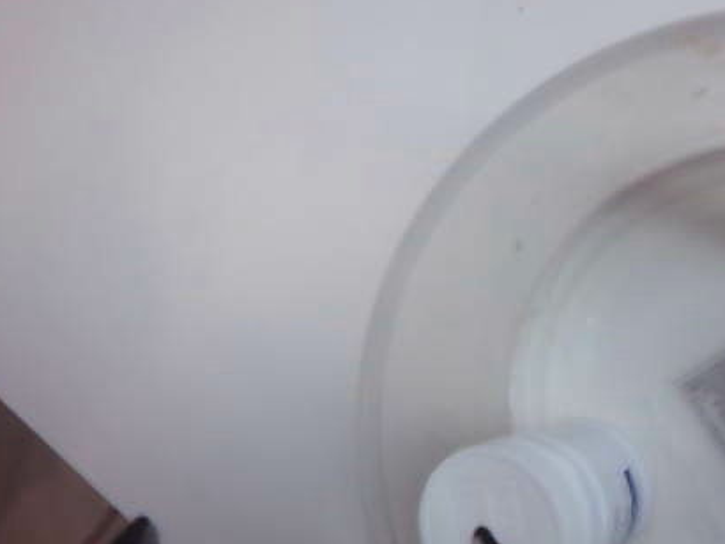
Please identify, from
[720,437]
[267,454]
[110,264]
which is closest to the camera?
[720,437]

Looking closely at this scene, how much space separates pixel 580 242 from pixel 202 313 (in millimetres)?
138

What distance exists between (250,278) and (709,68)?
158 mm

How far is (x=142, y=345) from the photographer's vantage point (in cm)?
30.2

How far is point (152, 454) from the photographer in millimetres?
295

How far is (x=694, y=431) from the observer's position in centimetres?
19.9

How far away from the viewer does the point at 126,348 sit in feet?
1.004

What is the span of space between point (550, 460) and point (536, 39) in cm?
12.3

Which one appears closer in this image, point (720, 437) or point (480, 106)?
point (720, 437)

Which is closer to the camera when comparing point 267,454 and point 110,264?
point 267,454

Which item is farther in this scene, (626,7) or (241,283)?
(241,283)

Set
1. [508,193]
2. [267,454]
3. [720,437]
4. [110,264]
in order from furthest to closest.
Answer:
1. [110,264]
2. [267,454]
3. [508,193]
4. [720,437]

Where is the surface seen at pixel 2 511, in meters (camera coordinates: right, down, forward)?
(-0.461, 0.306, 1.076)

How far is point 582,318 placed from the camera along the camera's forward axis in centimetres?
21.5

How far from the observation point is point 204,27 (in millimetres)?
297

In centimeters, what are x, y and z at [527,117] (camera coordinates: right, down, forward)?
(4.7, -4.4, 22.6)

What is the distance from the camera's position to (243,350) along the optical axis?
0.277m

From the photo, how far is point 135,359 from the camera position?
0.995 feet

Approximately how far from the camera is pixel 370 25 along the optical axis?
10.15 inches

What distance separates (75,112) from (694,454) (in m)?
0.264

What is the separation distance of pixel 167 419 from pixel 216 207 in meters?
0.077

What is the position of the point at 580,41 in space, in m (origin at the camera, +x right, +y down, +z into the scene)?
(0.061, -0.064, 0.220)

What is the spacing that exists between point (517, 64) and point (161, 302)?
0.154 meters
